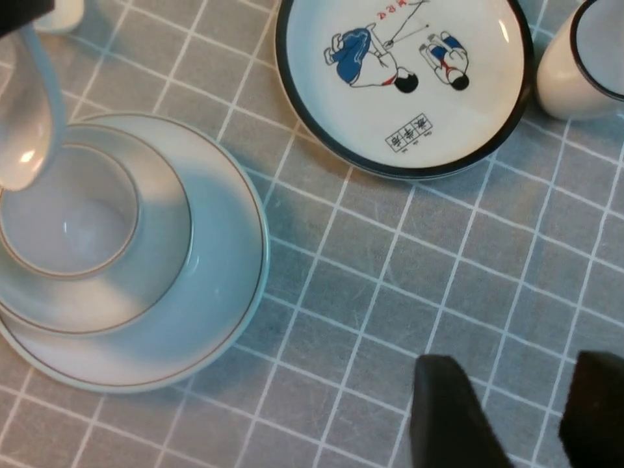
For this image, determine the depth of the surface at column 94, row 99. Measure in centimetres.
Approx. 41.1 centimetres

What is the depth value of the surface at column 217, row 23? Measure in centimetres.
Approx. 43.5 centimetres

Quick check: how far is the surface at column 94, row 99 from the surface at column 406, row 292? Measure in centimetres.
Approx. 25.8 centimetres

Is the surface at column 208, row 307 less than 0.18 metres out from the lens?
No

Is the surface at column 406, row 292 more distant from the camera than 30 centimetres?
Yes

